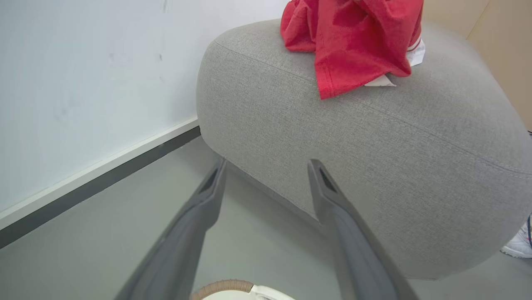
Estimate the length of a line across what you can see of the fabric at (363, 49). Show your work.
Physical span ≈ 15.6 cm
Edge pixels: (288, 49), (407, 49)
Span in pixels = 407 − 288 = 119 px
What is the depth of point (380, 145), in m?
0.251
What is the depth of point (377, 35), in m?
0.219
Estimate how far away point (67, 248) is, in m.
0.358
